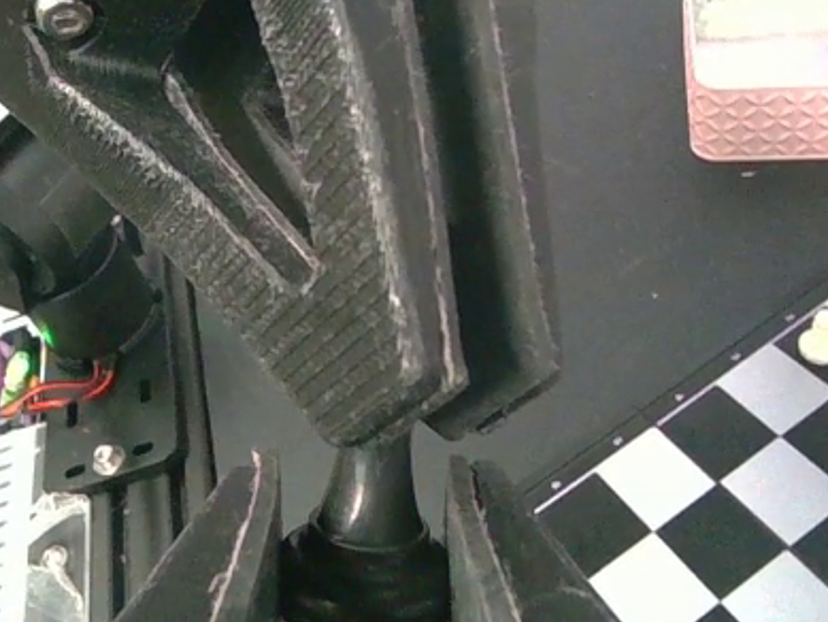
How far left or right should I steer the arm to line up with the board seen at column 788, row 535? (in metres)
I'd say 0.156 metres to the right.
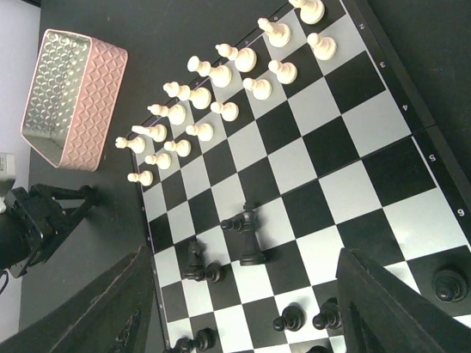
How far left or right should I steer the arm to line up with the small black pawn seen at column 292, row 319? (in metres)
I'd say 0.034 metres to the right.
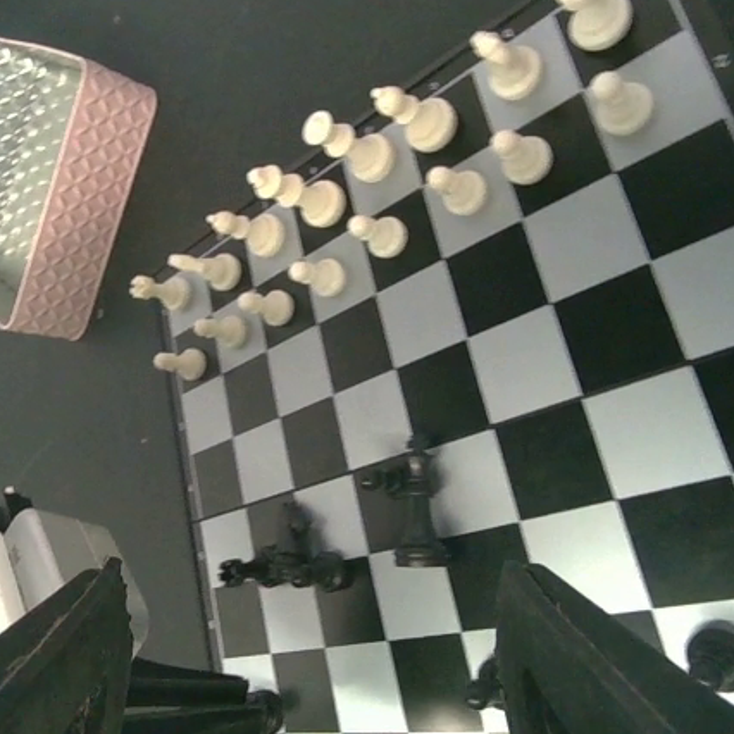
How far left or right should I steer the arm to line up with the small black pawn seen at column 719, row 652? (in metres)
I'd say 0.109 metres to the right.
